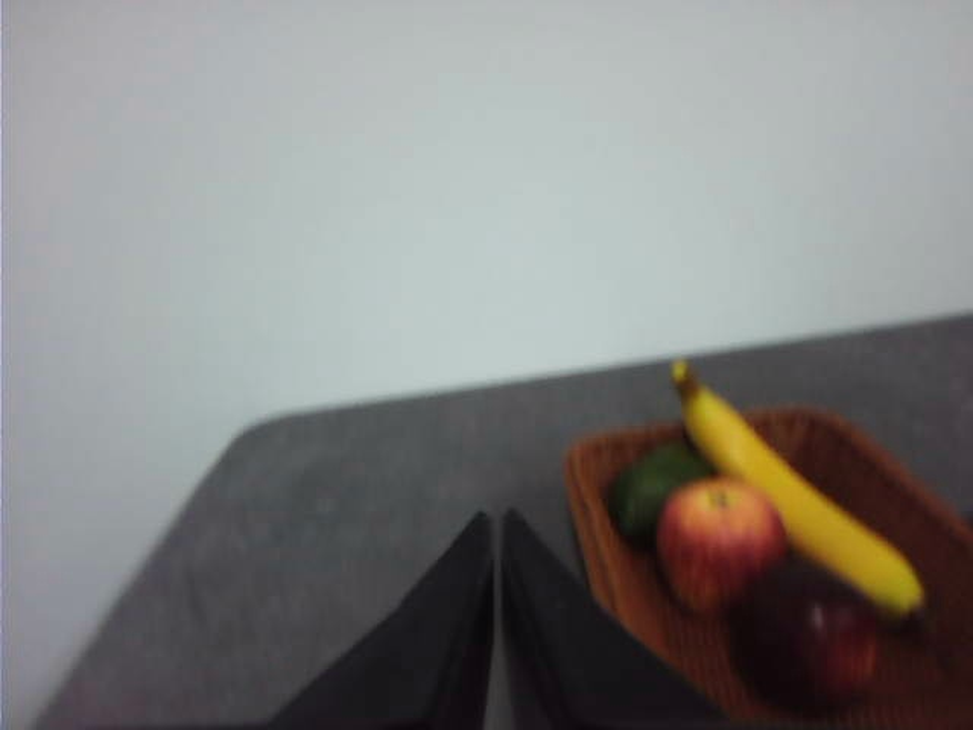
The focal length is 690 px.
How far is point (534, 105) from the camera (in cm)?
65.9
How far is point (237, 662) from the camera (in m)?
0.422
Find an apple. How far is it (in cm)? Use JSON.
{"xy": [718, 542], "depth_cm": 35.7}
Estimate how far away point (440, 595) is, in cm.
9.2
